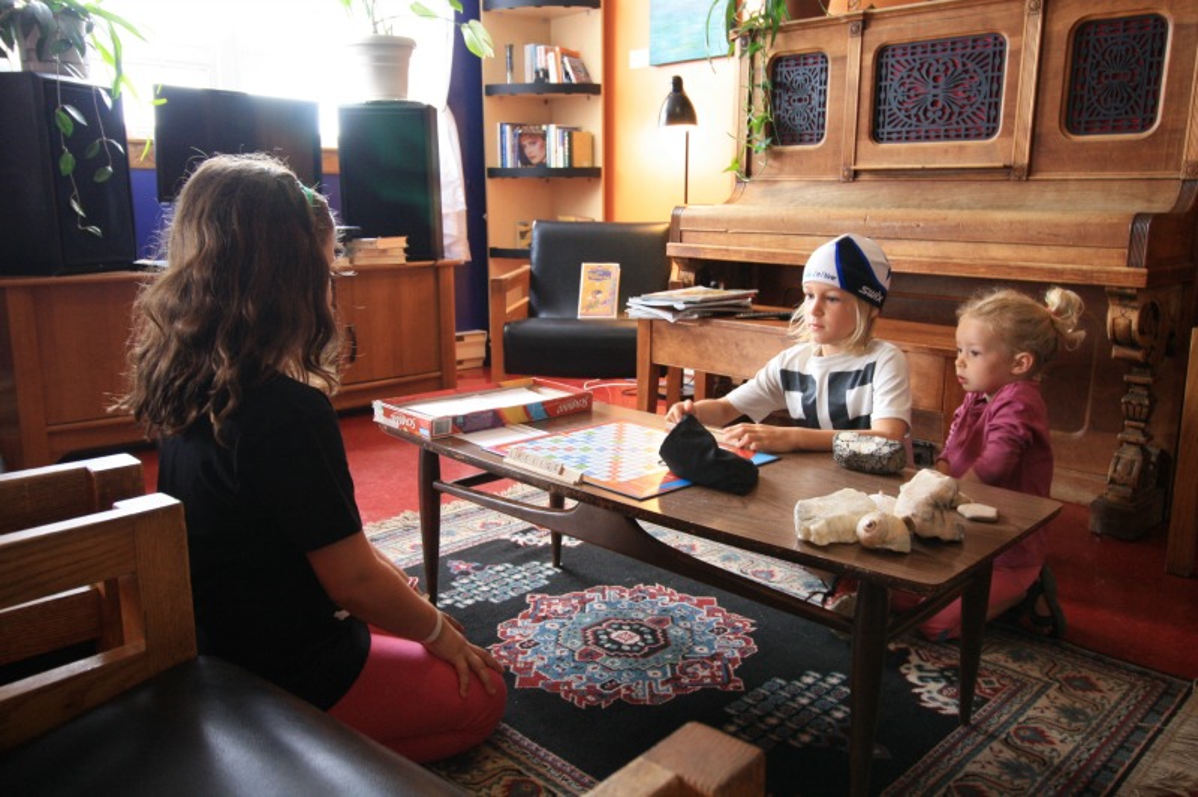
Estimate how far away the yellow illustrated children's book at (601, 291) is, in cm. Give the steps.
Endpoints: (598, 262), (598, 319)
Real span ≈ 24.9 cm
Apparent span = 319 - 262 = 57 px
Focal length ≈ 930 px
Distance = focal length * real span / apparent span = 930 * 24.9 / 57 = 406.3 cm
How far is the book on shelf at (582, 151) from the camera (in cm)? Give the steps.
Endpoints: (582, 130), (582, 168)
Real span ≈ 20.0 cm
Apparent span = 168 - 130 = 38 px
Distance = focal length * real span / apparent span = 930 * 20.0 / 38 = 489.5 cm
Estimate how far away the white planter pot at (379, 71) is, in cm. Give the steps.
Endpoints: (382, 34), (382, 101)
Real span ≈ 28.6 cm
Apparent span = 101 - 34 = 67 px
Distance = focal length * real span / apparent span = 930 * 28.6 / 67 = 397.0 cm
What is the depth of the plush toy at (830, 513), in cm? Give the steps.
Endpoints: (793, 517), (878, 509)
Real span ≈ 11.5 cm
Apparent span = sqrt((878 - 793)^2 + (517 - 509)^2) = 85 px
Distance = focal length * real span / apparent span = 930 * 11.5 / 85 = 125.8 cm
